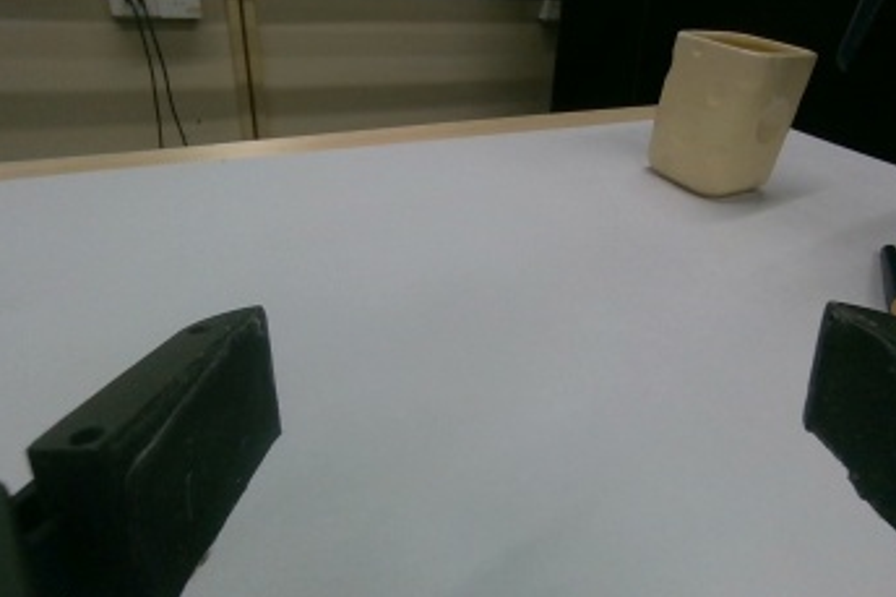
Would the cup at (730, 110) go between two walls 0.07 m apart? no
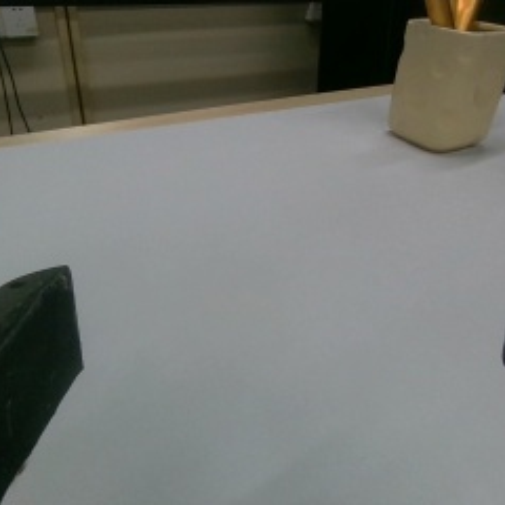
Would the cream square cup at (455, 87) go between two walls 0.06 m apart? no
